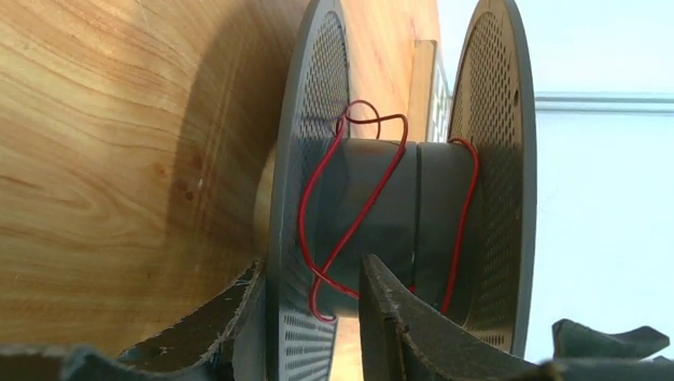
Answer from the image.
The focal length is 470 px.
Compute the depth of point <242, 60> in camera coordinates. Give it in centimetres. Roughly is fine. 17 cm.
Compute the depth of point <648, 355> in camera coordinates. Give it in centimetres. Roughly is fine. 38 cm.
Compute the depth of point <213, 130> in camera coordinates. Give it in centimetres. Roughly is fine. 16 cm.
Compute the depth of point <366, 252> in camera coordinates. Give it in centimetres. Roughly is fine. 18 cm.
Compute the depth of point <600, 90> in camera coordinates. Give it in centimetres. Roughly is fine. 86 cm.
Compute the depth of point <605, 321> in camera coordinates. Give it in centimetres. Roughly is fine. 77 cm.
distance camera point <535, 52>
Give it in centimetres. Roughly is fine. 78 cm.
